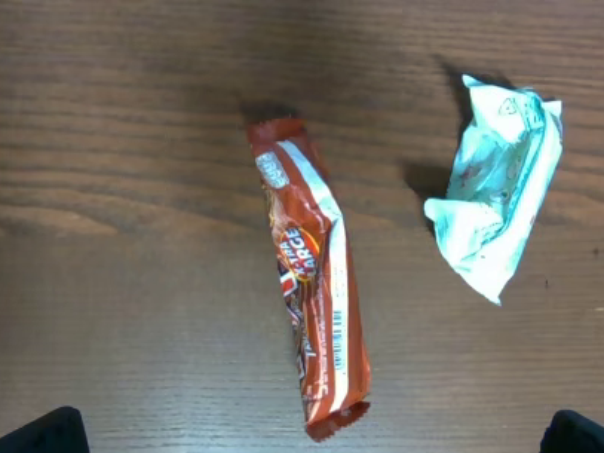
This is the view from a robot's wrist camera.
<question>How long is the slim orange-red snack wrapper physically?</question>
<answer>around 167 mm</answer>
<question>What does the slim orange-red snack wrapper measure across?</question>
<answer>Roughly 42 mm.</answer>
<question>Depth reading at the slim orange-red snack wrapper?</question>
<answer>Estimated at 258 mm.</answer>
